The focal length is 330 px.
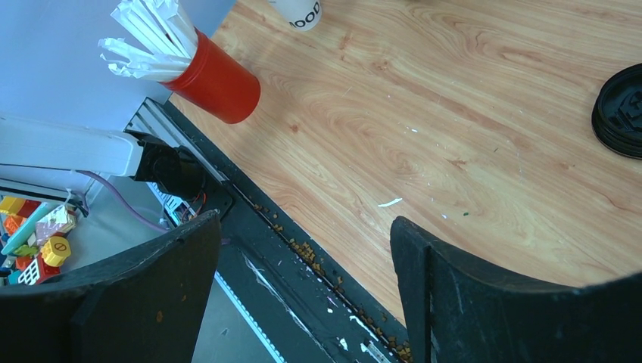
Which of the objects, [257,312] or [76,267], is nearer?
[257,312]

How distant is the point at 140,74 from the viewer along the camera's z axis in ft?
1.388

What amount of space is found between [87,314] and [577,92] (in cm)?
48.4

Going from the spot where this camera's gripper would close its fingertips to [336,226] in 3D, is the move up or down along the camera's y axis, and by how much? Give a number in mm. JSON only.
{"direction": "down", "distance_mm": 49}

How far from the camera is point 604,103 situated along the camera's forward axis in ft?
1.085

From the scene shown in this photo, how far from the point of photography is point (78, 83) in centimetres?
65.8

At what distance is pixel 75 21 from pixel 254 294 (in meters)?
0.601

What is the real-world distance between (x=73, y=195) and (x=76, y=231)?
8.5cm

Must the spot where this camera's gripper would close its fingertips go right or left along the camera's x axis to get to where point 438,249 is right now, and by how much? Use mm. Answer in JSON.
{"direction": "right", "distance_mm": 42}

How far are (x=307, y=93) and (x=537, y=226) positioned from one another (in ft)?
1.256

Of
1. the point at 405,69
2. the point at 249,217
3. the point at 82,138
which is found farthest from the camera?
the point at 249,217

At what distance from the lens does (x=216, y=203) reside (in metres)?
0.577

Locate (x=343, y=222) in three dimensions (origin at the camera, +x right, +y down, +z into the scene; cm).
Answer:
(3.6, 6.2, 46.5)

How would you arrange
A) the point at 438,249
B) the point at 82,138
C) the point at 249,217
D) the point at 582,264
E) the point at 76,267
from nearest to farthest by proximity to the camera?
the point at 438,249, the point at 582,264, the point at 82,138, the point at 249,217, the point at 76,267

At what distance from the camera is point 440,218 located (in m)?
0.407

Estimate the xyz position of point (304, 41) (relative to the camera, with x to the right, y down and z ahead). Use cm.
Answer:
(-2.4, -25.0, 58.8)

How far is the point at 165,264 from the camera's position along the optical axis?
95 mm

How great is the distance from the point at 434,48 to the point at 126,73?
0.434 metres

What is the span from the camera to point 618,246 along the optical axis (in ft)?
1.065

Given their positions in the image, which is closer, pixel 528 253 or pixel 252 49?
pixel 528 253

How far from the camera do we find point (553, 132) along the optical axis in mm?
375

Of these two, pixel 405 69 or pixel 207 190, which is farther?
pixel 207 190

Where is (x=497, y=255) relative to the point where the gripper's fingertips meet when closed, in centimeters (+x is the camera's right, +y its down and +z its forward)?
(21.2, 6.9, 22.0)

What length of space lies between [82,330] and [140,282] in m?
0.020

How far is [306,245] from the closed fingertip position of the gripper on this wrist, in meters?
0.358

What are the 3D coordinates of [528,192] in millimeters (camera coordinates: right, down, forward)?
(243, 15, 371)

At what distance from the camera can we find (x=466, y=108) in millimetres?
427
